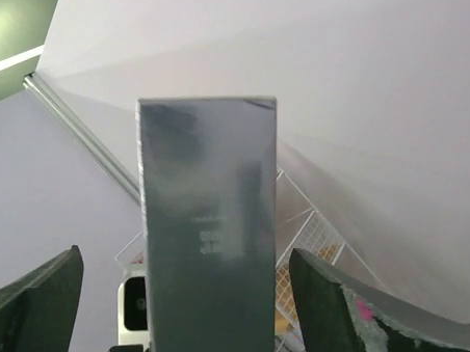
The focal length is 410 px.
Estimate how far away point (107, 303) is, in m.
0.86
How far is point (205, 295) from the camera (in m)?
0.12
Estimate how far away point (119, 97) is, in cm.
86.5
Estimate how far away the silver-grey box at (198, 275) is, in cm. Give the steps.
True span: about 3.7 cm
Edges: (148, 276), (274, 274)
Apparent span = sqrt((274 - 148)^2 + (276 - 274)^2) = 126 px
Depth = focal length * true span / apparent span = 410 * 3.7 / 126 = 12.0 cm
